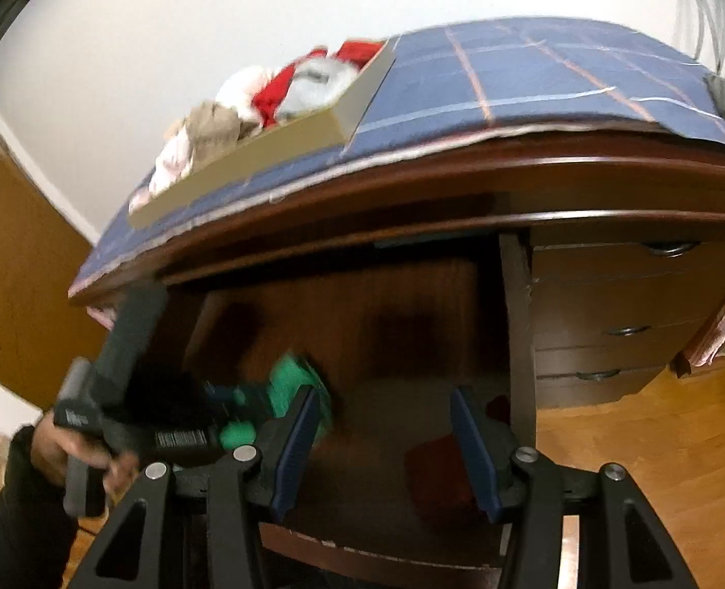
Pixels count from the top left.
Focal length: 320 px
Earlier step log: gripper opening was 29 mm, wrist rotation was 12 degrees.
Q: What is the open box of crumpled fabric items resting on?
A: The box is resting on the blue cloth that covers the desk.
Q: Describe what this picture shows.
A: A gripper's dark fingers point toward a dark wooden desk with a blue checked cloth and a box of fabric items on top, while a hand holds another black gripper device at the left.
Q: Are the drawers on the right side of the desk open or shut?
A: The drawers on the right are shut.
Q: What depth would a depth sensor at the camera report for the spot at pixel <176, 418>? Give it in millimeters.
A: 153 mm
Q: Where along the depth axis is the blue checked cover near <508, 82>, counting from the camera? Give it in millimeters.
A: 168 mm
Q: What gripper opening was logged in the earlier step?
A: 29 mm
